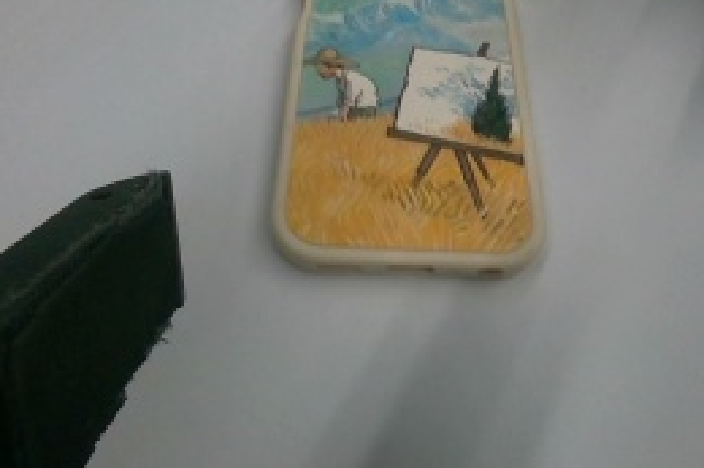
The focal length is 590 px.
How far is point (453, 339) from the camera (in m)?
0.166
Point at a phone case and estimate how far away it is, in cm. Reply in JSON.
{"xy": [407, 188], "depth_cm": 17.5}
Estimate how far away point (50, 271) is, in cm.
6.3
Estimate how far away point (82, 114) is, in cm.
19.1
